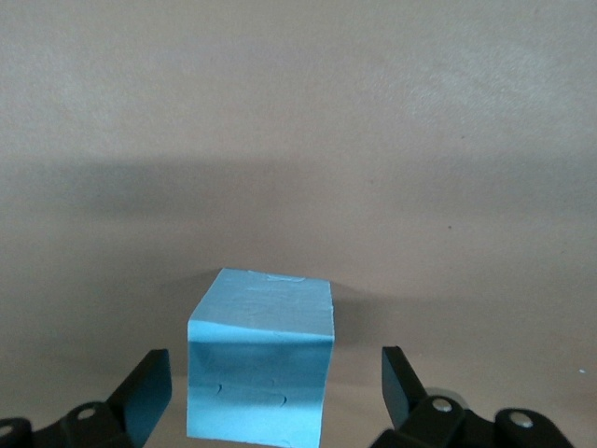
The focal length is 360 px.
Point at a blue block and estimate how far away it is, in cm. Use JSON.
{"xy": [262, 327], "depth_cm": 14.6}
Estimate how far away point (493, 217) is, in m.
0.190
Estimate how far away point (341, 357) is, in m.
0.214
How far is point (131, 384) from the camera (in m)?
0.122
